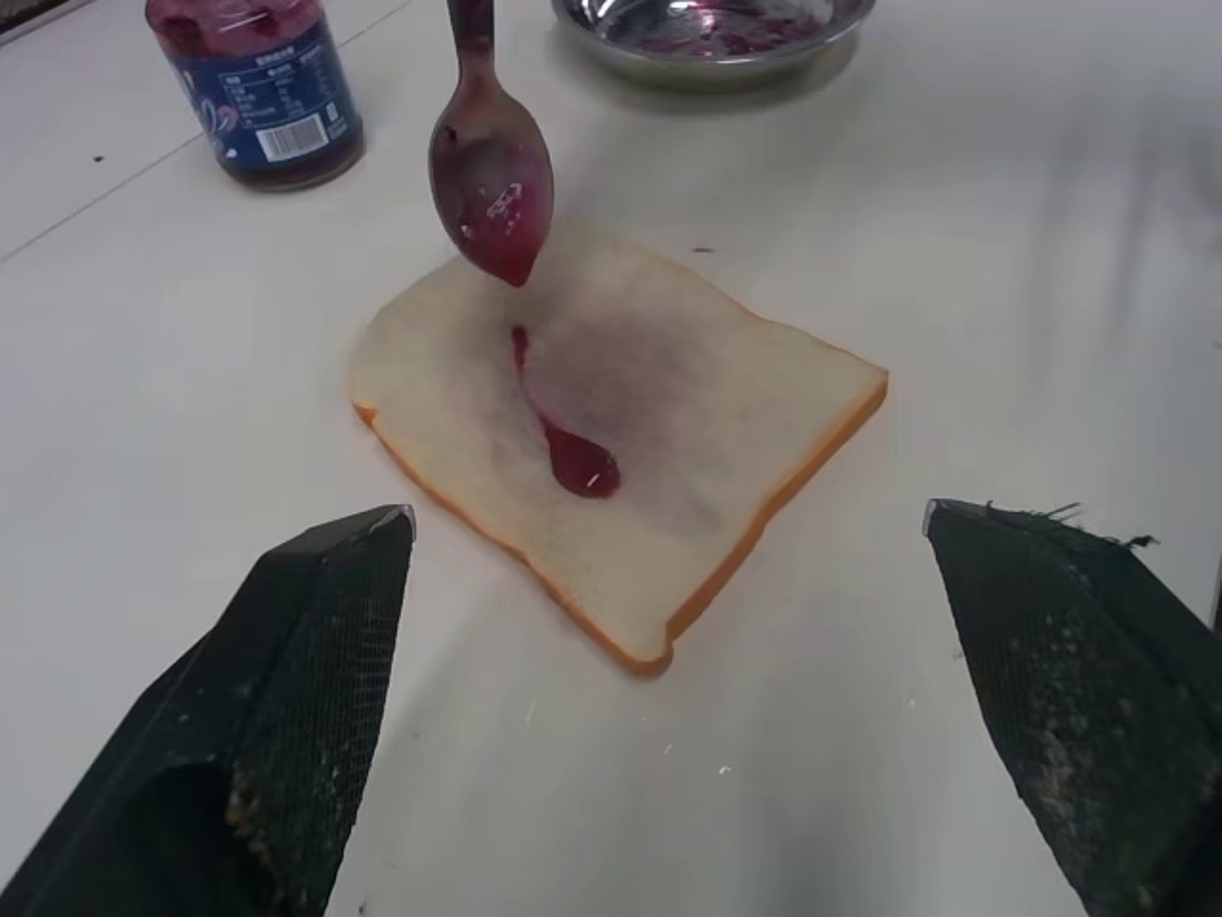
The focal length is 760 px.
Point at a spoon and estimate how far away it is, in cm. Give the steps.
Location: (493, 190)
Opposite edges: (430, 143), (545, 143)
Size in pixels = 545 - 430 = 115 px
True size ≈ 2.6 cm
Depth = focal length · true size / size in pixels = 760 · 2.6 / 115 = 17.2 cm
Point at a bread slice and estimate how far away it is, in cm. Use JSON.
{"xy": [650, 411], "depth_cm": 20.9}
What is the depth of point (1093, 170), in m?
0.277
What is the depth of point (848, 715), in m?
0.168
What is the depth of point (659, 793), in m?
0.160
